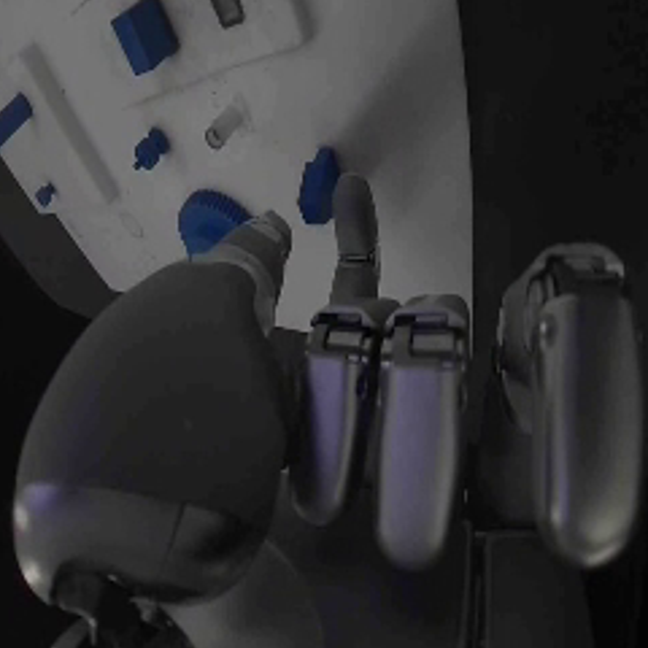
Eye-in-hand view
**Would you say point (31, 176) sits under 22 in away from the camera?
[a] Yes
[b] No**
a

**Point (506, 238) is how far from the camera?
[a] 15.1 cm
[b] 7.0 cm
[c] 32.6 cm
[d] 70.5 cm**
a

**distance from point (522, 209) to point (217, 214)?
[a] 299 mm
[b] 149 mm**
b

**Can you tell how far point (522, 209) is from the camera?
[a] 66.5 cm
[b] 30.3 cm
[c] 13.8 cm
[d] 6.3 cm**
c

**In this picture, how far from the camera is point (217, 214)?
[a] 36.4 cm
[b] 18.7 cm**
b

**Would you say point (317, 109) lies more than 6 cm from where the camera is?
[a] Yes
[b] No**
a

